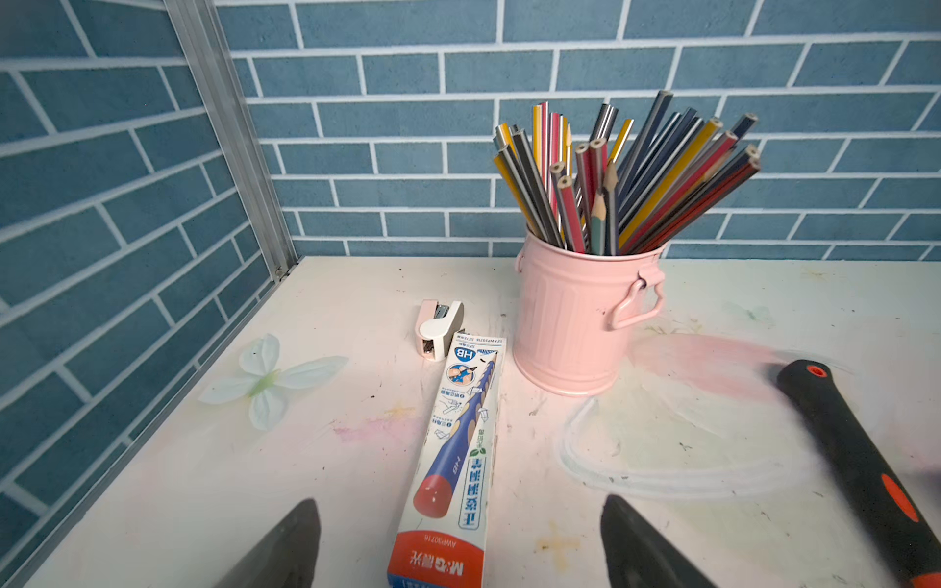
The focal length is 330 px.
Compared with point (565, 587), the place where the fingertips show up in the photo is higher.
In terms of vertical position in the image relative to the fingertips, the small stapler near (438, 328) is further up.
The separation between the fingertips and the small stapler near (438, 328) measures 7.7 inches.
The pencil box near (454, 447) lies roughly 4.5 inches from the fingertips.
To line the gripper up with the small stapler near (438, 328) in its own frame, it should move 0.7 inches to the left and 2.0 inches down.
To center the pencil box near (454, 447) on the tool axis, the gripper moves 0.1 inches to the left and 2.9 inches down.
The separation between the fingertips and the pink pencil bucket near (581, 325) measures 6.1 inches.
